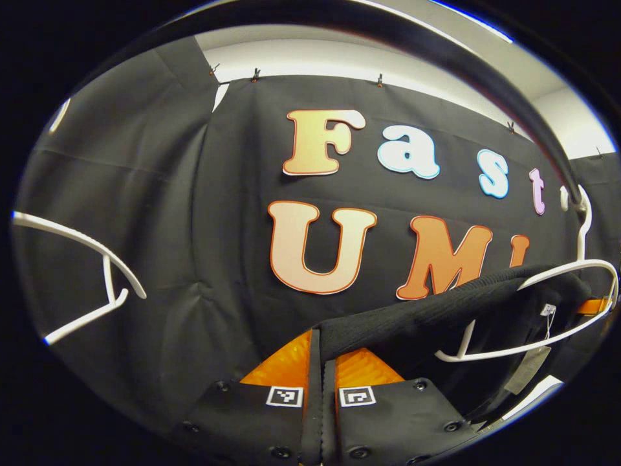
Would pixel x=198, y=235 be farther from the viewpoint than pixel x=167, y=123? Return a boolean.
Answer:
True
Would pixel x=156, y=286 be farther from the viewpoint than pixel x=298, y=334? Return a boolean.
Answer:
False
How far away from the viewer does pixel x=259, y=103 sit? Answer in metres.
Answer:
0.713 metres or so.
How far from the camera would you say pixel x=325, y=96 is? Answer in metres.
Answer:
I'd say 0.699 metres.
